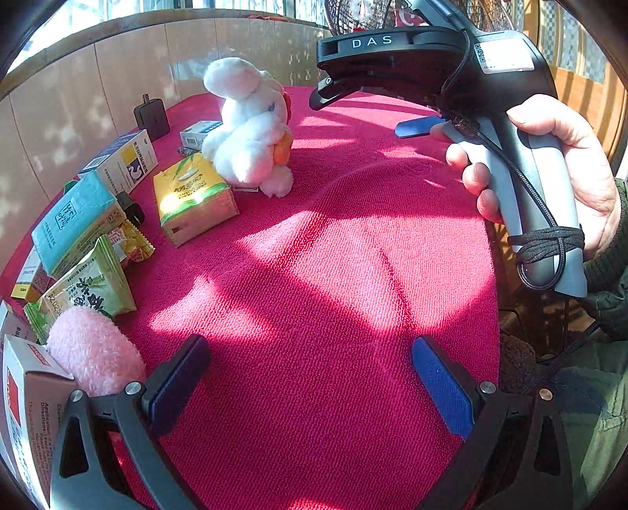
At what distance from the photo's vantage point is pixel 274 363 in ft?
0.351

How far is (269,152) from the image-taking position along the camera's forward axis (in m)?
0.141

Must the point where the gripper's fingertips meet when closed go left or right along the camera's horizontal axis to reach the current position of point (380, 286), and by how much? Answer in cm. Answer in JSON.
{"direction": "right", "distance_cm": 3.9}

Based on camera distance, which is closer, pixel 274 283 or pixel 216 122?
pixel 274 283

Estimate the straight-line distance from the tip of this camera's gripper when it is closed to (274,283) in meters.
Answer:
0.032

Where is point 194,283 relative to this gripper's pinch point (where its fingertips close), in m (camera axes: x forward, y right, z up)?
(0.002, -0.069, 0.024)

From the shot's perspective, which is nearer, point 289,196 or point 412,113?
point 289,196

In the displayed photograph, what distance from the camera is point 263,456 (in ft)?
0.261

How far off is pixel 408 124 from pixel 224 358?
25.3 centimetres

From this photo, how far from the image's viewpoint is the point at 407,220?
6.43 inches

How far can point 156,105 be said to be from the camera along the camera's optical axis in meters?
0.248

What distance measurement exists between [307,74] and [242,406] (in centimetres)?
152.4

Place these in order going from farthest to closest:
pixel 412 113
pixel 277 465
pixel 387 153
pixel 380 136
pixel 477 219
pixel 412 113
pixel 380 136
pixel 387 153
pixel 477 219
pixel 277 465

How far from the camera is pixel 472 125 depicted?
9.6 cm

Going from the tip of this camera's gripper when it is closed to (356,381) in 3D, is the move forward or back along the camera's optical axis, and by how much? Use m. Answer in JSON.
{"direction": "back", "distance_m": 0.029}

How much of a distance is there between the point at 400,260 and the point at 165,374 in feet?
0.451

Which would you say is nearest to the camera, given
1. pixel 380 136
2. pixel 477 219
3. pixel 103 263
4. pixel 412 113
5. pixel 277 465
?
pixel 277 465

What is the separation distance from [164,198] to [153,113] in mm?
255

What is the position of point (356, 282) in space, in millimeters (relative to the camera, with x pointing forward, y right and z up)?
(134, 26, -9)

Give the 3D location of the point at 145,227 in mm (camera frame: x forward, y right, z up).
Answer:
(164, -136, 32)

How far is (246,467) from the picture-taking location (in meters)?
0.076

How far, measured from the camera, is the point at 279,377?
4.04 inches

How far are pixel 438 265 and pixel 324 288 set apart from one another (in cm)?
7.6

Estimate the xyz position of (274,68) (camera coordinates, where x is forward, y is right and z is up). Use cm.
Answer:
(77.1, -15.6, 84.7)

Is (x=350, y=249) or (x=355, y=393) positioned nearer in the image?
(x=355, y=393)

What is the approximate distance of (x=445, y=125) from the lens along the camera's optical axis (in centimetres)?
11.9
